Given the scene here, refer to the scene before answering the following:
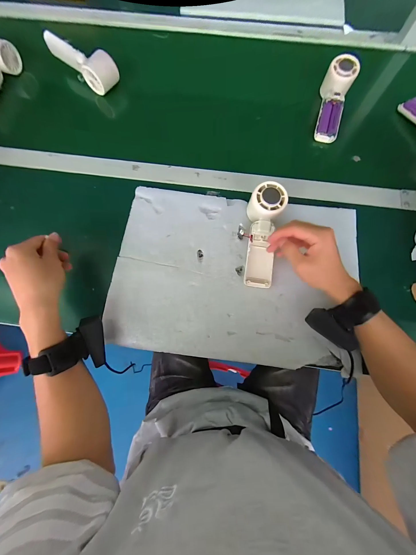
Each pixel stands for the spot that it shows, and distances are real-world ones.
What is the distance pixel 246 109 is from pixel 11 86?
1.812ft

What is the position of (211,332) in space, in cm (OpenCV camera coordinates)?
(0.5, 8.5, 34.5)

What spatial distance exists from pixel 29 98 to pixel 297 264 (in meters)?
0.73

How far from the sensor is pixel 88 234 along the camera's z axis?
447 millimetres

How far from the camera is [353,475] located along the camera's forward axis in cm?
87.2

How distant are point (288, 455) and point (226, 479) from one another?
0.10m

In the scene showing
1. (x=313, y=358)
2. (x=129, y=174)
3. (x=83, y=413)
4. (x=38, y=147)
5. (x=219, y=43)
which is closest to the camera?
(x=83, y=413)

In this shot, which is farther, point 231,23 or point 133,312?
point 231,23

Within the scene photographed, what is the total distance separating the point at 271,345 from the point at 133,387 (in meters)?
0.59

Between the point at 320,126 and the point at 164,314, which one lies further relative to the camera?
the point at 320,126

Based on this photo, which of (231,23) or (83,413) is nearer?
(83,413)

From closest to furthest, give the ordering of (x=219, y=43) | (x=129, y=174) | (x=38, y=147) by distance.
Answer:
(x=129, y=174) → (x=219, y=43) → (x=38, y=147)

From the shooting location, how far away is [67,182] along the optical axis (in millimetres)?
438

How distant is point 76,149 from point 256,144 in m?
0.52

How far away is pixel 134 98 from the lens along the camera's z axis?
1.752ft

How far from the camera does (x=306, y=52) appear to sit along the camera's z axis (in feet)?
1.56

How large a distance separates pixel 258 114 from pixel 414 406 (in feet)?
2.15

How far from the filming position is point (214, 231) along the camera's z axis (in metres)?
0.40

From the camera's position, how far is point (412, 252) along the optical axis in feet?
1.26

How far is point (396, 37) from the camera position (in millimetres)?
520

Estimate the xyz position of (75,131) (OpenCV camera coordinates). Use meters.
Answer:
(-0.370, -0.408, 0.619)

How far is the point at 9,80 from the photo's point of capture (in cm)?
50.5

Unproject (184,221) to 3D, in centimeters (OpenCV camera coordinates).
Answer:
(-4.2, -10.1, 39.9)
